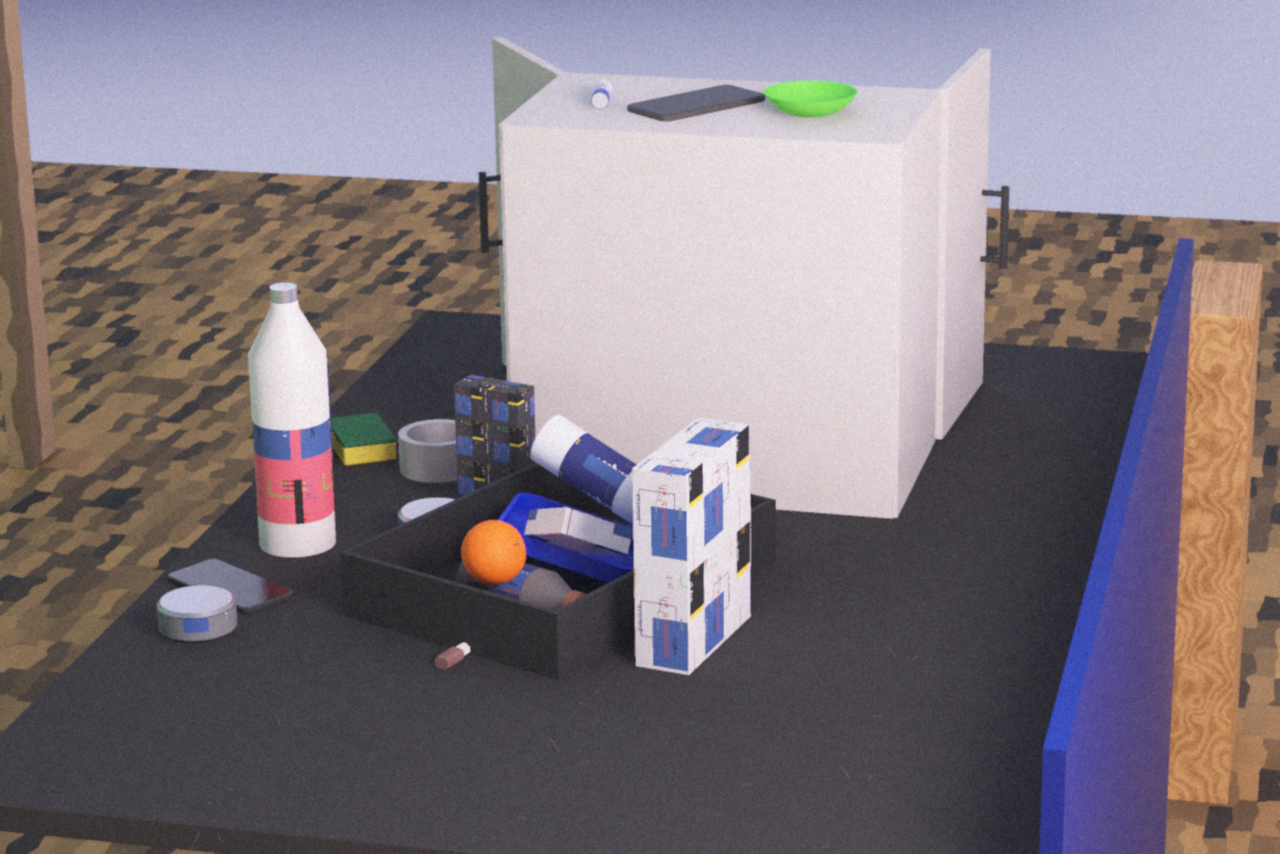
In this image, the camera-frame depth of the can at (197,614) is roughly 10.8 ft.
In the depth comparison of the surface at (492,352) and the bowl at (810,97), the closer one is the bowl at (810,97).
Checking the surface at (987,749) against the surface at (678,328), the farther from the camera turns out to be the surface at (678,328).
